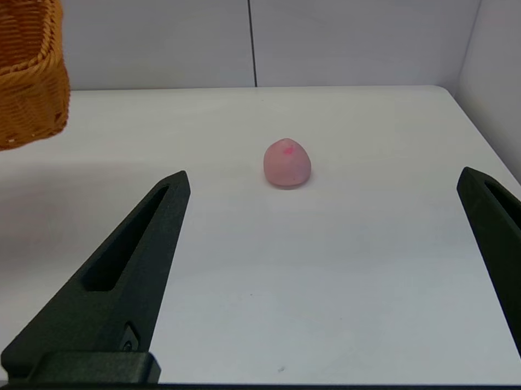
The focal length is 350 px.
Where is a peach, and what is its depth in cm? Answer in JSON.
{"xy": [287, 163], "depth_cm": 40.3}
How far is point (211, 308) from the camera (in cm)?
30.3
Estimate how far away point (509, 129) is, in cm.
51.2
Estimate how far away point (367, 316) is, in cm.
29.3
